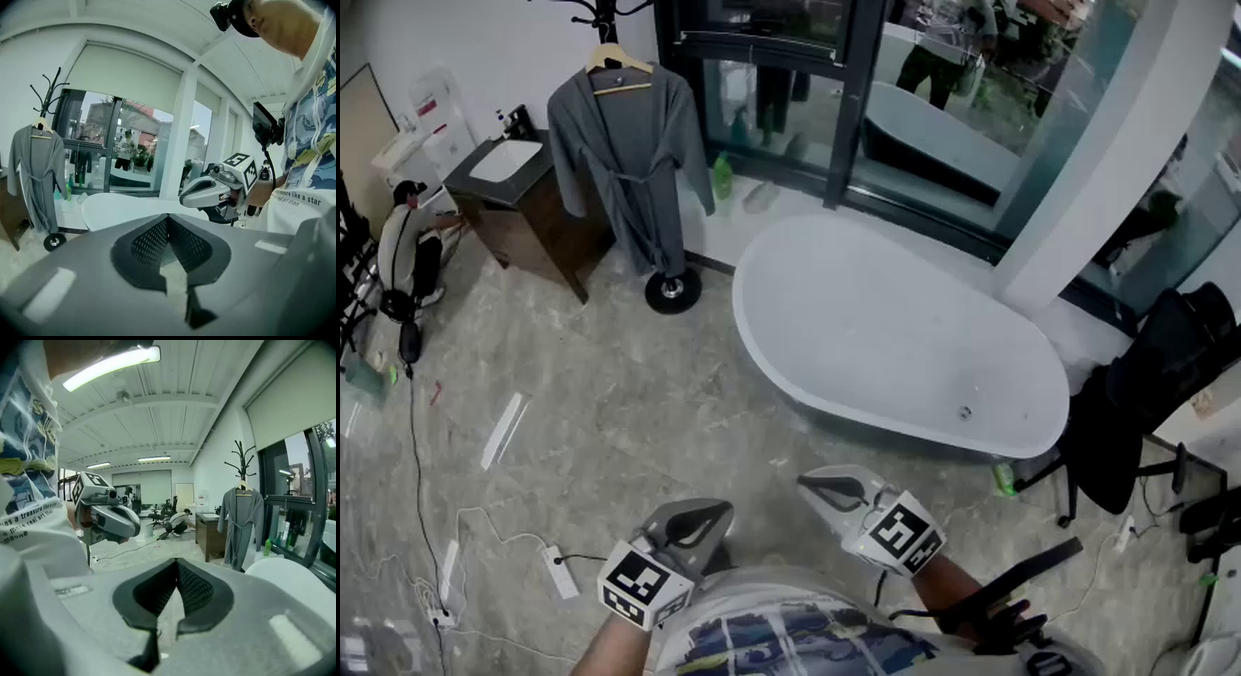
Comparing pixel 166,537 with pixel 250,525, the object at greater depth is pixel 166,537.
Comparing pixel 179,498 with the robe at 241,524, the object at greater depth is pixel 179,498.
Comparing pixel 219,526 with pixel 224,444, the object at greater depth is pixel 224,444.
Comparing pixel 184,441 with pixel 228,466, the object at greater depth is pixel 184,441.
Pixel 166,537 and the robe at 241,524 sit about 2.06m from each other.
